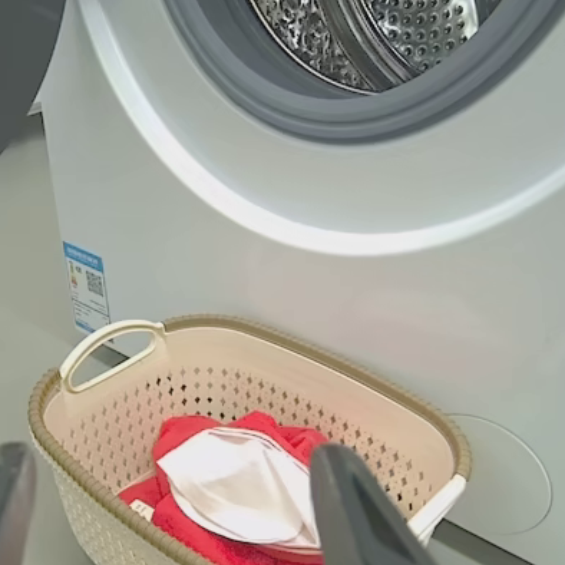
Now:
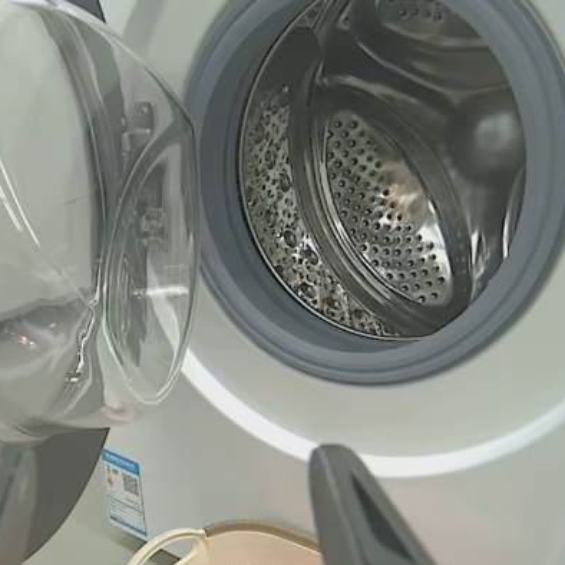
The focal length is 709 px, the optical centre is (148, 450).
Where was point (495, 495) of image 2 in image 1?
[491, 272]
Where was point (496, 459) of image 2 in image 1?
[497, 225]
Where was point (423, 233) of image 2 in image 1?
out of view
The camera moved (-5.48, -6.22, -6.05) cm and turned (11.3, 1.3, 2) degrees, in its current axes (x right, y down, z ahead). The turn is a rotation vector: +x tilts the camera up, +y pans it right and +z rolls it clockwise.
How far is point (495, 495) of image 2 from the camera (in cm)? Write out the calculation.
Same point in image 1: (491, 272)
Lens distortion: small
Corrected for the turn = (491, 272) rotated by (-11.3, -1.3, -2) degrees = (458, 405)
Shift in y = 405 - 495 = -90 px
Pixels from centre = 405 - 450 = -45 px
Depth = (focal length * move down - pixels from centre * move ahead) / shift = (709 * (-6.22) - (-45) * (-6.05)) / (-90) = (-4409.98 - 272.25) / (-90) = -4682.23 / (-90) = 52.0 cm
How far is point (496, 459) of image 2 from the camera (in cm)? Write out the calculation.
Same point in image 1: (497, 225)
Lens distortion: small
Corrected for the turn = (497, 225) rotated by (-11.3, -1.3, -2) degrees = (458, 362)
Shift in y = 362 - 459 = -97 px
Pixels from centre = 362 - 450 = -88 px
Depth = (focal length * move down - pixels from centre * move ahead) / shift = (709 * (-6.22) - (-88) * (-6.05)) / (-97) = (-4409.98 - 532.4) / (-97) = -4942.38 / (-97) = 51.0 cm
